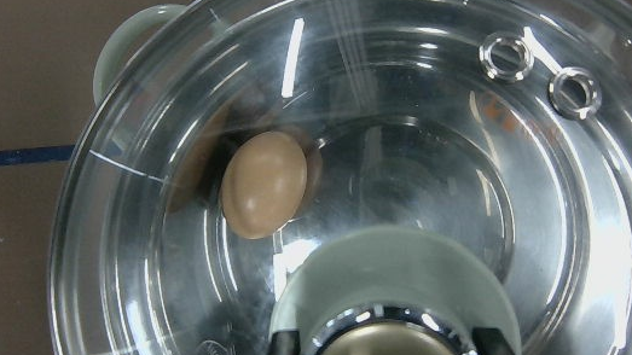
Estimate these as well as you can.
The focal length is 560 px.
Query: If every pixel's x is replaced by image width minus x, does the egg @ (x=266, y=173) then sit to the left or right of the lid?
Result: right
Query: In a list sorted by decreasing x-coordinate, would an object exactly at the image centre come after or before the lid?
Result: after
